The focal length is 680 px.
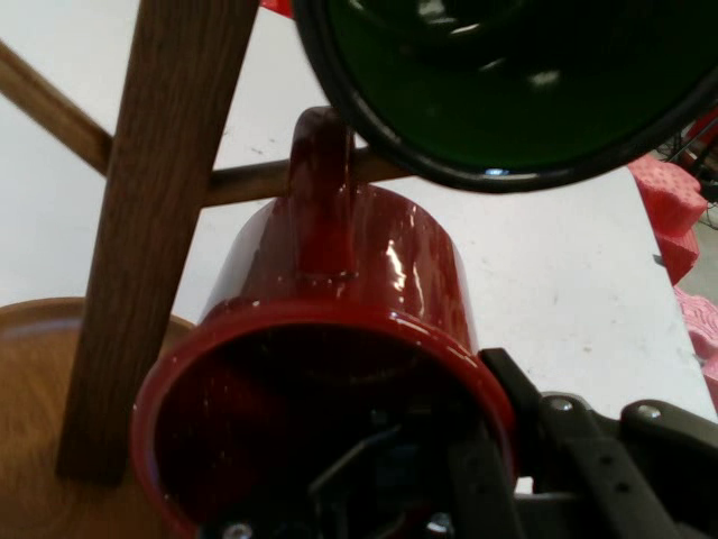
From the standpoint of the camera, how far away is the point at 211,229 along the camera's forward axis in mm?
400

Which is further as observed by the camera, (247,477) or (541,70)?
(247,477)

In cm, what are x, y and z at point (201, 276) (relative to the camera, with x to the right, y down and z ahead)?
(-8.5, 0.4, 36.6)

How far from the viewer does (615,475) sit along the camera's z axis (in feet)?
0.347

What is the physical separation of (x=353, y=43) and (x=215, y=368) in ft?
0.331

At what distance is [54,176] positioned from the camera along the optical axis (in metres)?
0.382

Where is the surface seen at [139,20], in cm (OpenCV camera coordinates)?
(-4.6, -5.2, 14.3)

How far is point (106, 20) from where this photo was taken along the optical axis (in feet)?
1.824

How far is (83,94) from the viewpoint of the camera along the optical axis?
1.508ft

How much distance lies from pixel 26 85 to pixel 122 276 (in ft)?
0.173

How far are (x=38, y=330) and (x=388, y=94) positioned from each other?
8.88 inches

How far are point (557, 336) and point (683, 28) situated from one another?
33.0 cm

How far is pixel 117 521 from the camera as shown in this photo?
0.237 metres

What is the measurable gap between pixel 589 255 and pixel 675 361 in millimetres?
109

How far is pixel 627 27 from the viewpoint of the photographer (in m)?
0.134

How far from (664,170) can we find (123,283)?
84.7cm

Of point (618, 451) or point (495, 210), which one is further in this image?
point (495, 210)

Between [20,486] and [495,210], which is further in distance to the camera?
[495,210]

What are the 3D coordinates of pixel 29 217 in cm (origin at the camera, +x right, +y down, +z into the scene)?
(-16.9, -2.7, 35.2)

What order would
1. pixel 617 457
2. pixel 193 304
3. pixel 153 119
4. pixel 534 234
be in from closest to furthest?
pixel 617 457 → pixel 153 119 → pixel 193 304 → pixel 534 234

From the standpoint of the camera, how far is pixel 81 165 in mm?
398

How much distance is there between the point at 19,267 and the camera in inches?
12.73

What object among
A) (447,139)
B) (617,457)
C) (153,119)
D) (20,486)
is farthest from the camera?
(20,486)
